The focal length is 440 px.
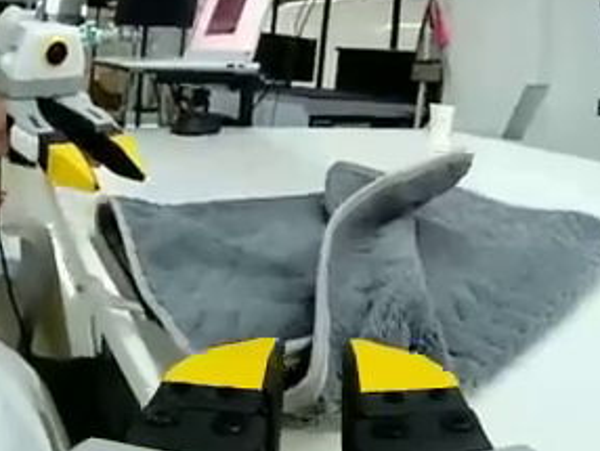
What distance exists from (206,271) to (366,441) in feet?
0.550

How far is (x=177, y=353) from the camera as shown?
18.6cm

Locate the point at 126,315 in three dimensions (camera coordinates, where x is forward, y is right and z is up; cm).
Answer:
(20.6, -8.4, -4.7)

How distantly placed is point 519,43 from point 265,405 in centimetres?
294.2

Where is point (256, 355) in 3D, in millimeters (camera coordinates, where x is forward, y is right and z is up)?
(106, -10, -32)

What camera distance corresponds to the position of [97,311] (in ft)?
0.696

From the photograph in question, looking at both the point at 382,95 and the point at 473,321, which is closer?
the point at 473,321

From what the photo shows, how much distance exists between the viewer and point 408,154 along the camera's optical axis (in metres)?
0.791

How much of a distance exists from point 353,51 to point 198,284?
4163mm

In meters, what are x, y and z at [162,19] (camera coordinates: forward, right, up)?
(2.656, -0.940, 1.354)

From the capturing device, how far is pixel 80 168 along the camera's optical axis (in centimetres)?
29.6

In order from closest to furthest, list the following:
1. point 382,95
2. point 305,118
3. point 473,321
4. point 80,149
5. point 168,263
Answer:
point 473,321
point 168,263
point 80,149
point 305,118
point 382,95

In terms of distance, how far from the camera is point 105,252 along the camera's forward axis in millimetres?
263

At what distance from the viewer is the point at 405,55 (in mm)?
3499

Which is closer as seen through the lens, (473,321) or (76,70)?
(473,321)

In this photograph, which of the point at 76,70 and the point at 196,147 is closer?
the point at 76,70

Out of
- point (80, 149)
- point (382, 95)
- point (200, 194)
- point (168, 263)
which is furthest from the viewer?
point (382, 95)

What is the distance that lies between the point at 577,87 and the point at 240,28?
2443mm

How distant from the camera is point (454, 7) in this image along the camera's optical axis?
266.7 centimetres

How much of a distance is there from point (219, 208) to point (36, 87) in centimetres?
19.6

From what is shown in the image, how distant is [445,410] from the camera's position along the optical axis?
0.082 m

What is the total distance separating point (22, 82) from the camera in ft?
1.023

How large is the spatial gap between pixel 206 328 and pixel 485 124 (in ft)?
9.507
